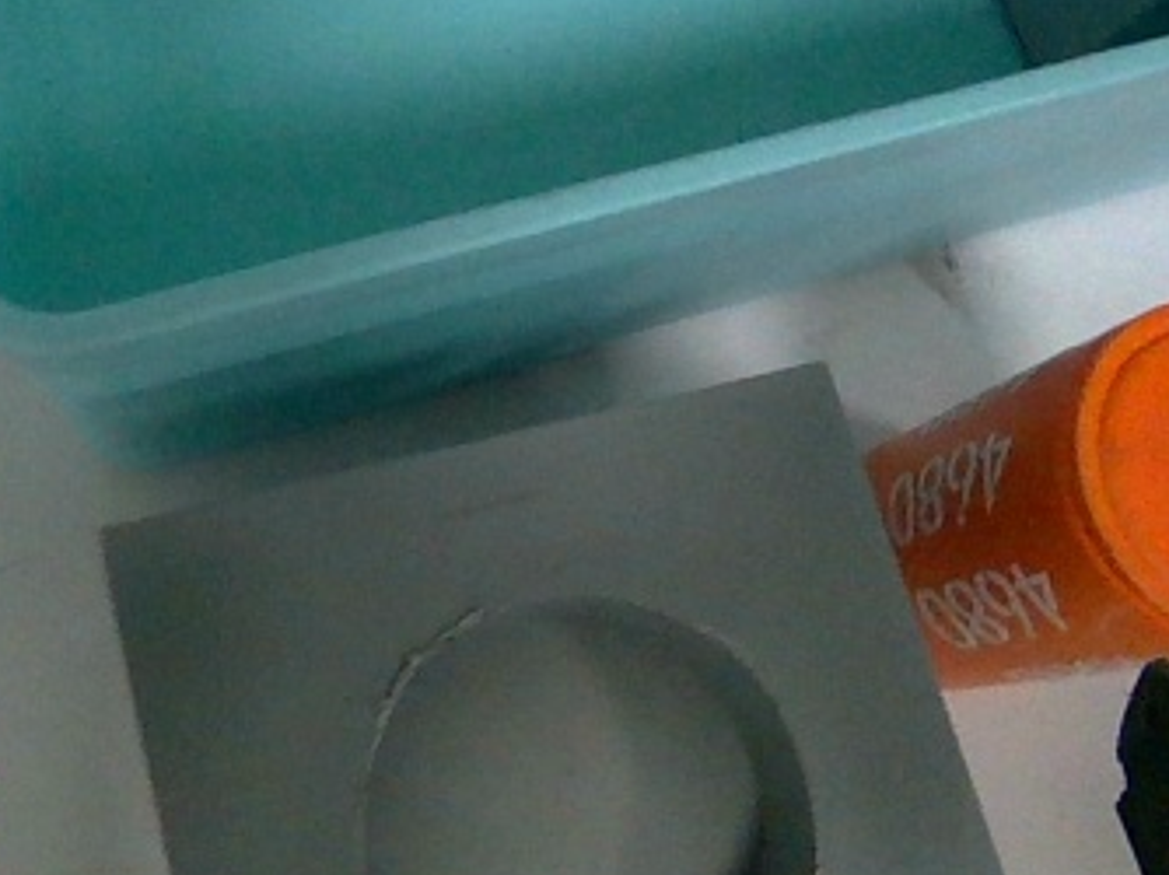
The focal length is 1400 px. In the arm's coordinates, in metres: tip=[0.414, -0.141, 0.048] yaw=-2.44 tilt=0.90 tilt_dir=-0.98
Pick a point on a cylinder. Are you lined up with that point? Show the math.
Cylinder: pixel (1153, 498)
Where the gripper would land if lowered vertically: (404, 749)
Error right in the image ≈ 0.091 m
Error up in the image ≈ 0.032 m
Image right, in the arm's axes = (cos(yaw), sin(yaw)) = (cos(-2.44), sin(-2.44)) = (-0.764, -0.645)
Image up, in the arm's axes = (-sin(yaw), cos(yaw)) = (0.645, -0.764)
Move = error right × image right + error up × image up = 0.091 × (-0.764, -0.645) + 0.032 × (0.645, -0.764) = (-0.049, -0.083) m
Target = tip + move = (0.414, -0.141) + (-0.049, -0.083) = (0.365, -0.224) m
Length of the move = √((-0.049)² + (-0.083)²) = 0.096 m
Lined up (within 0.02 m)? 0.096 ≥ 0.02, so no
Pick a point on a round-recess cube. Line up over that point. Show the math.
Round-recess cube: pixel (579, 834)
Where the gripper would land if lowered vertically: (404, 749)
Error right in the image ≈ 0.020 m
Error up in the image ≈ -0.008 m
Image right, in the arm's axes = (cos(yaw), sin(yaw)) = (cos(-2.44), sin(-2.44)) = (-0.764, -0.645)
Image up, in the arm's axes = (-sin(yaw), cos(yaw)) = (0.645, -0.764)
Move = error right × image right + error up × image up = 0.020 × (-0.764, -0.645) + (-0.008) × (0.645, -0.764) = (-0.020, -0.007) m
Target = tip + move = (0.414, -0.141) + (-0.020, -0.007) = (0.394, -0.148) m
Length of the move = √((-0.020)² + (-0.007)²) = 0.021 m
Lined up already (within 0.02 m)? 0.021 ≥ 0.02, so no
